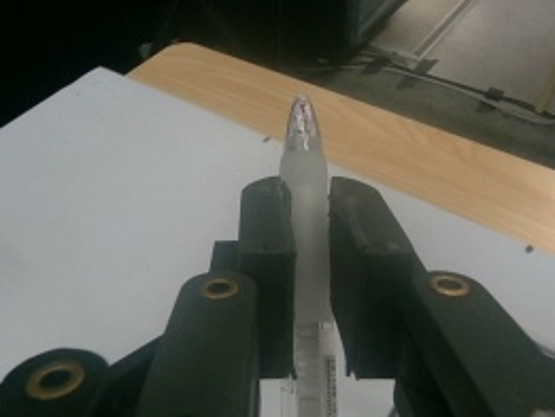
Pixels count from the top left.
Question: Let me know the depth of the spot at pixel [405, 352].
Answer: 7.7 cm.

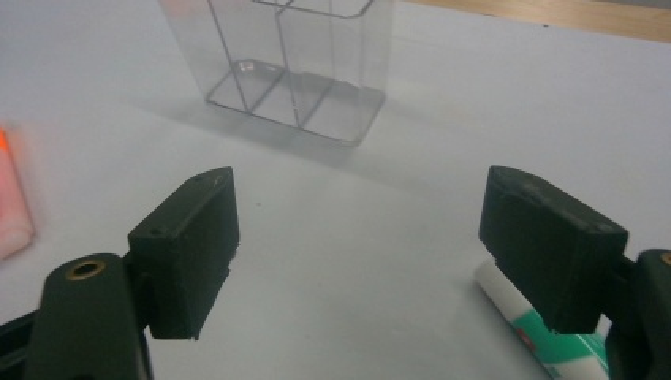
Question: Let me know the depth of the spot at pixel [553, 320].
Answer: 7.6 cm.

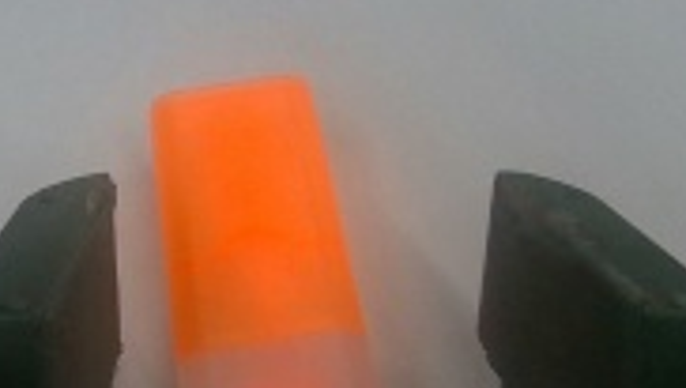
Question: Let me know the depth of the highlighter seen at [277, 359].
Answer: 9.8 cm.

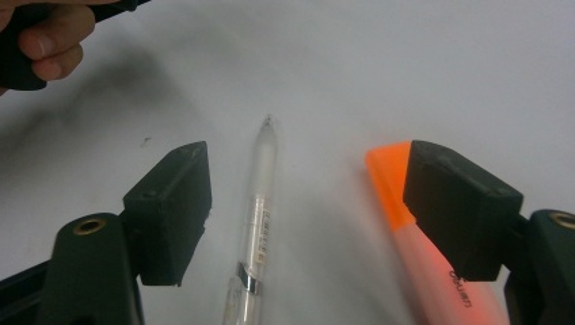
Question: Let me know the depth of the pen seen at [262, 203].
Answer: 14.6 cm.

